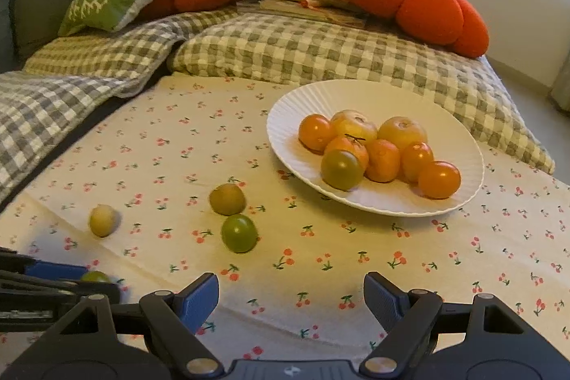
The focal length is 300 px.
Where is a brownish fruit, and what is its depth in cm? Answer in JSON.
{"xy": [227, 199], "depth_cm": 24.2}
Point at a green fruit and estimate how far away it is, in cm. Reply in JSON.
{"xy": [239, 233], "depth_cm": 21.8}
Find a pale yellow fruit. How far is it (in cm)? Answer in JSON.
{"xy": [102, 219], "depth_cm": 22.2}
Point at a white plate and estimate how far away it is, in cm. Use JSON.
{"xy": [434, 127], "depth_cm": 30.0}
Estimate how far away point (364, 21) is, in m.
0.441
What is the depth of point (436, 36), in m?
0.389
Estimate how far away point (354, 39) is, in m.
0.394
